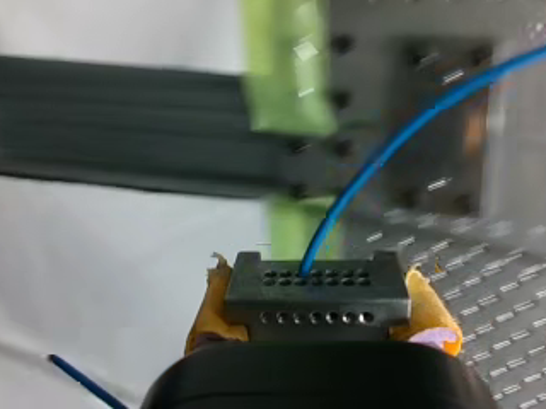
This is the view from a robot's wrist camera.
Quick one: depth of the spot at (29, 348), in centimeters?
47.9
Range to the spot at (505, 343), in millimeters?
306
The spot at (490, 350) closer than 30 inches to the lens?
Yes.
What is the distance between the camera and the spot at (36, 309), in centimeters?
45.8
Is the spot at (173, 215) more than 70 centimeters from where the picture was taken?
No.
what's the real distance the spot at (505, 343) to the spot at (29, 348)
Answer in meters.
0.404
